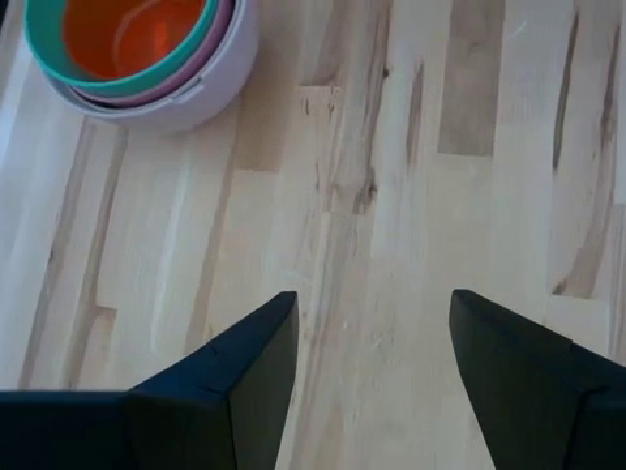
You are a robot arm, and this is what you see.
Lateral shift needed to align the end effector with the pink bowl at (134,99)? left 148 mm
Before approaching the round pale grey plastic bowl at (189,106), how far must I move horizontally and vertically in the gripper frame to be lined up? left 112 mm and up 42 mm
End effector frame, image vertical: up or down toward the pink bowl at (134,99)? up
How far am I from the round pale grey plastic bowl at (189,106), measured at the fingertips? 258 mm
